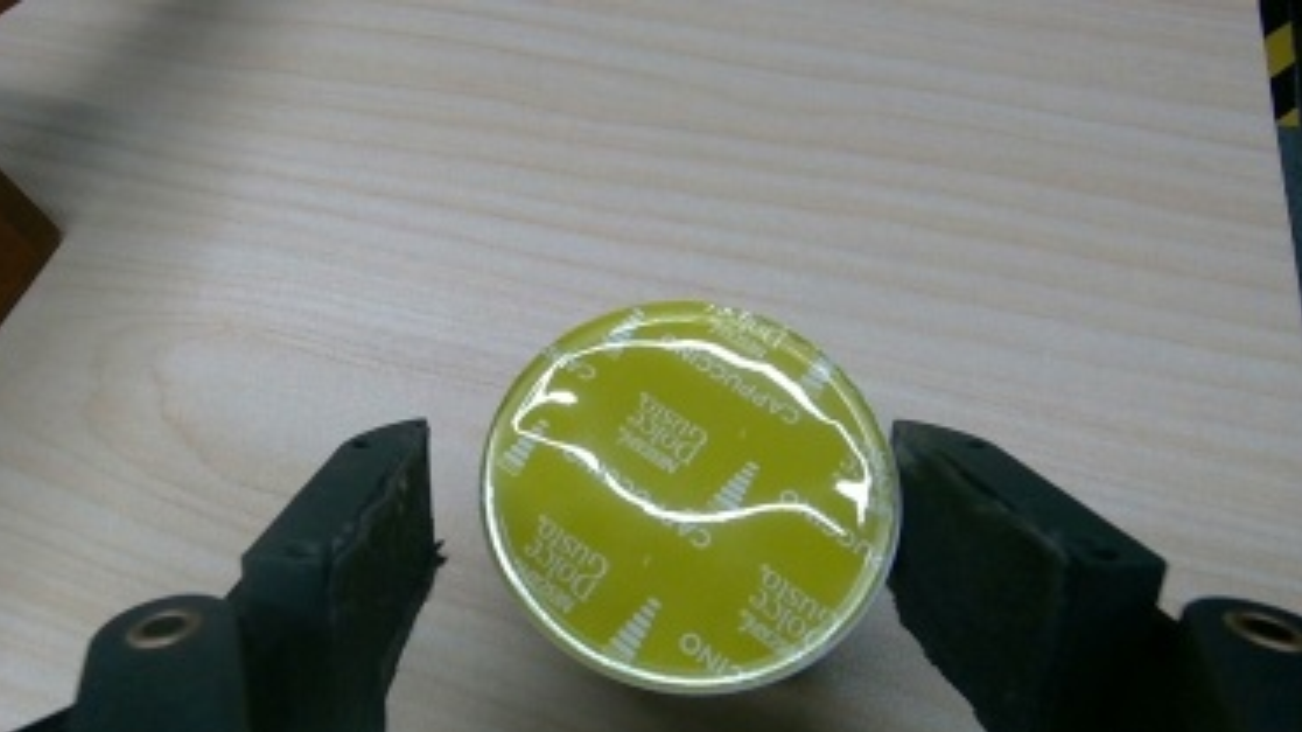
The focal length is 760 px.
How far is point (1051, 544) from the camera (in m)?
0.07
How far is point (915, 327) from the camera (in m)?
0.15
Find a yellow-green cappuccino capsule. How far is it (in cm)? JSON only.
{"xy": [691, 495], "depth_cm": 9.4}
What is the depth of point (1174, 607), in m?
0.12
